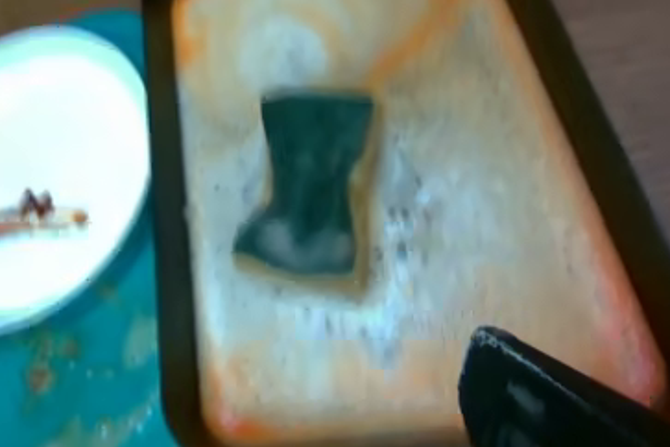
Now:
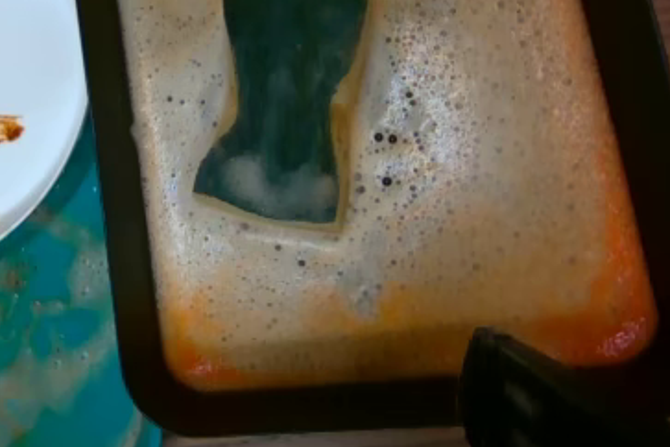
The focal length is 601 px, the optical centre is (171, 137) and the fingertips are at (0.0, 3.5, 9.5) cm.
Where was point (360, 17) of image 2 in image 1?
[368, 115]
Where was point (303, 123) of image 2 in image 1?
[325, 194]
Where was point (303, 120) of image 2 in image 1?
[325, 193]
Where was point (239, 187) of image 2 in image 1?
[271, 247]
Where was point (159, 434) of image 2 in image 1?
out of view
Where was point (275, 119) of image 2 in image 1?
[302, 191]
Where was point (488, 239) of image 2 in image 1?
[497, 297]
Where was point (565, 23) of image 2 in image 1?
[540, 120]
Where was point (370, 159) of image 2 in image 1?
[385, 231]
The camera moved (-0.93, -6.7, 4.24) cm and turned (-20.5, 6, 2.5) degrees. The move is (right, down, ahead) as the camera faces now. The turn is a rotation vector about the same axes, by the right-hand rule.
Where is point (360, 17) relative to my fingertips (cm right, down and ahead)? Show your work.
Match in image 1: (368, 115)
Lens distortion: small
Without the rotation = (368, 115) rotated by (20.5, -6, -2.5) degrees = (307, -117)
Shift in y = -117 − 17 = -134 px
Pixels from centre = -117 − 137 = -254 px
Depth = (focal length × move down − pixels from centre × move ahead) ÷ shift = (601 × (-6.7) − (-254) × 4.24) ÷ (-134) = (-4026.7 − (-1076.96)) ÷ (-134) = -2949.74 ÷ (-134) = 22.0 cm
Right of the camera = (x − centre x) × depth ÷ focal length = (360 − 171) × 22.0 ÷ 601 = 6.9 cm
Down from the camera = (y − centre y) × depth ÷ focal length = (17 − 137) × 22.0 ÷ 601 = -4.4 cm
Offset = (right, down, depth) − fingertips = (6.9, -4.4, 22.0) − (0.0, 3.5, 9.5) = (6.9, -7.9, 12.5) cm
Is that point where the fingertips would close? no
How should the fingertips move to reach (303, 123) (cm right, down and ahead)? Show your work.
Match in image 1: (325, 194)
Lens distortion: small
Without the rotation = (325, 194) rotated by (20.5, -6, -2.5) degrees = (260, -30)
Shift in y = -30 − 123 = -153 px
Pixels from centre = -30 − 137 = -167 px
Depth = (focal length × move down − pixels from centre × move ahead) ÷ shift = (601 × (-6.7) − (-167) × 4.24) ÷ (-153) = (-4026.7 − (-708.08)) ÷ (-153) = -3318.62 ÷ (-153) = 21.7 cm
Right of the camera = (x − centre x) × depth ÷ focal length = (303 − 171) × 21.7 ÷ 601 = 4.8 cm
Down from the camera = (y − centre y) × depth ÷ focal length = (123 − 137) × 21.7 ÷ 601 = -0.5 cm
Offset = (right, down, depth) − fingertips = (4.8, -0.5, 21.7) − (0.0, 3.5, 9.5) = (4.8, -4.0, 12.2) cm
Is that point where the fingertips would close? no
